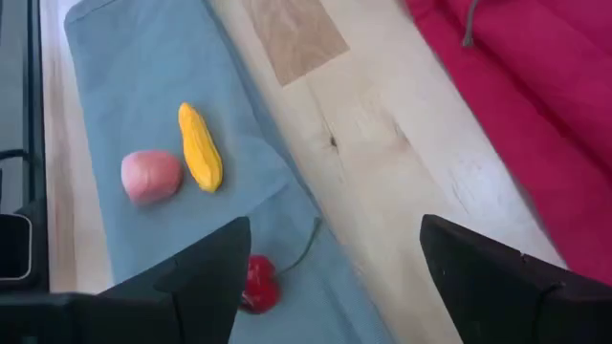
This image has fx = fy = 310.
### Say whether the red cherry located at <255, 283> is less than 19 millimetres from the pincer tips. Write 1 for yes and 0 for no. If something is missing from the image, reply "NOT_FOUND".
0

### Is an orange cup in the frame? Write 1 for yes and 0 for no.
0

